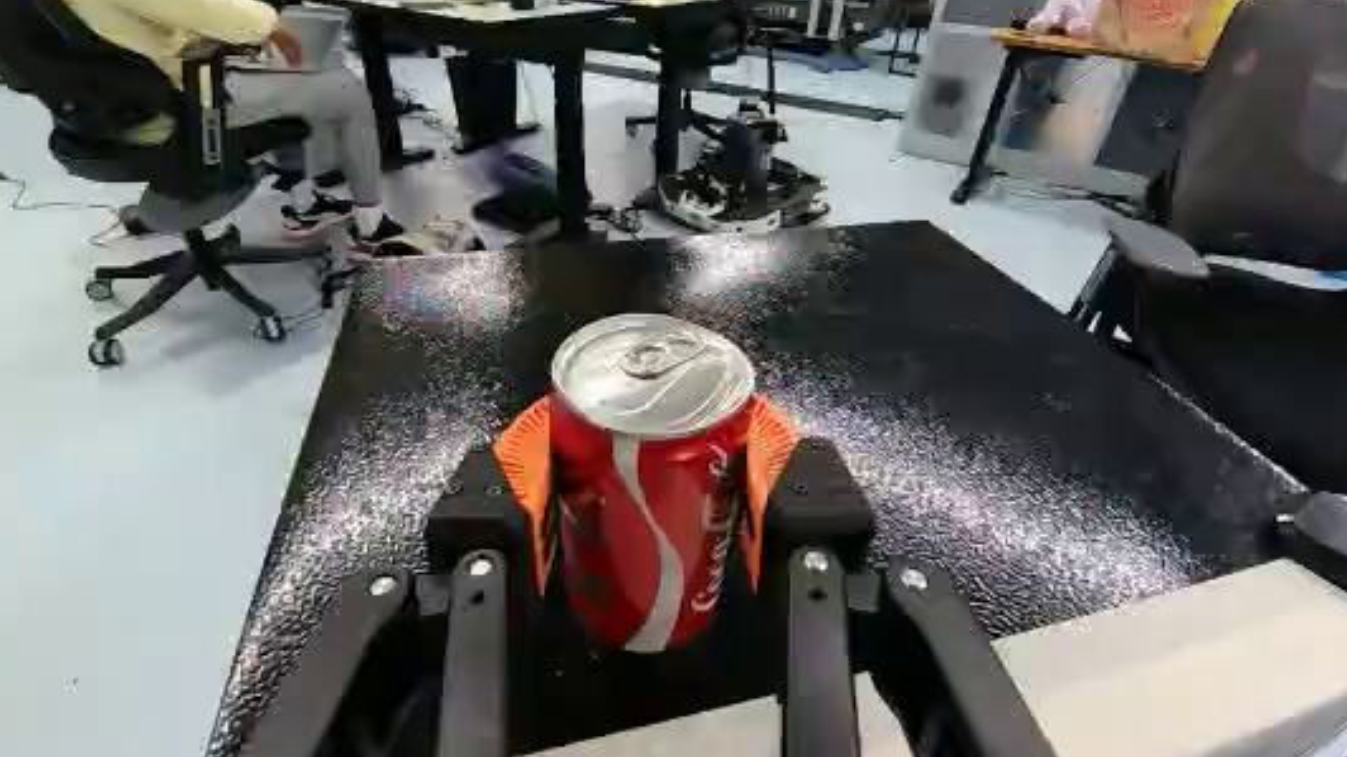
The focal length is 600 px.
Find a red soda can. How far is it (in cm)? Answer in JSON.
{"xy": [649, 505], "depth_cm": 16.3}
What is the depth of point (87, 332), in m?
1.65
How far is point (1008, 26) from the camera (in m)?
2.84
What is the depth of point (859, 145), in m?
3.49
